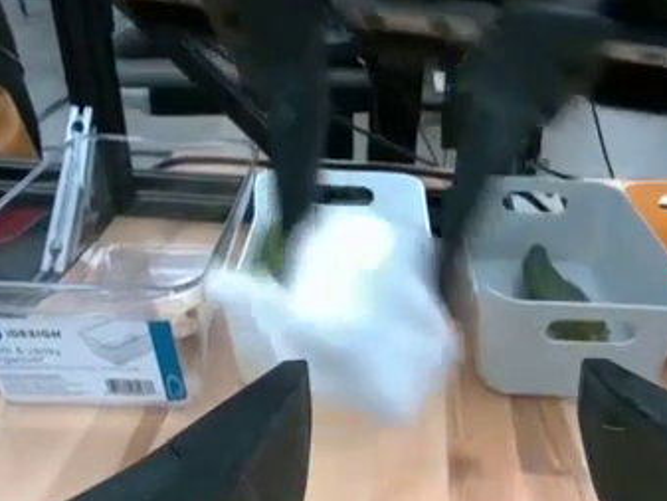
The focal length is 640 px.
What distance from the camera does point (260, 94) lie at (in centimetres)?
17.3

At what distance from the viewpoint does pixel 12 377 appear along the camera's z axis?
1.297 ft

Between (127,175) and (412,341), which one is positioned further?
(127,175)

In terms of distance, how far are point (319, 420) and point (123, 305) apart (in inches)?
5.48

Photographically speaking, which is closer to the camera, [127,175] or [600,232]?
[600,232]

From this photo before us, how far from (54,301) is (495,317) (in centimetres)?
25.6

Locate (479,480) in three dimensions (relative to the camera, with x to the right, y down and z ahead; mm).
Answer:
(86, 134, 361)

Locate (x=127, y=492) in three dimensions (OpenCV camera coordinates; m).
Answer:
(-0.020, 0.023, 0.063)

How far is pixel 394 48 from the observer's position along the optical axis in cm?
18.9

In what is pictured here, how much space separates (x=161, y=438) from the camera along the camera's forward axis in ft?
1.288

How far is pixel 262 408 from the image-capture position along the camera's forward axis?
0.274 feet

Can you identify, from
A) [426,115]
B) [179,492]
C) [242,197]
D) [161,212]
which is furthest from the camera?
[426,115]

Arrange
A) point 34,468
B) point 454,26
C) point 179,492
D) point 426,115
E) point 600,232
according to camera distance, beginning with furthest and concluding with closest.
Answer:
point 426,115 > point 600,232 > point 34,468 > point 454,26 > point 179,492

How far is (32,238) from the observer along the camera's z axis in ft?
1.694

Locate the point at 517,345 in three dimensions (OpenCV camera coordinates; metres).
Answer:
(0.118, 0.061, 0.400)

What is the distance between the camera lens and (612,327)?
39.6 centimetres

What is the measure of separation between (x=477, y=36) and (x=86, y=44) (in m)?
0.469

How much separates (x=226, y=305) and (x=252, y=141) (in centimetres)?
24.1

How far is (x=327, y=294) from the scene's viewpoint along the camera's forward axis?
0.155 m

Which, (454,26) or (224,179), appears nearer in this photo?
(454,26)

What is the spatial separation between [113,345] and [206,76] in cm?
29.9

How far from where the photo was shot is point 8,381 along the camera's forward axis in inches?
15.67
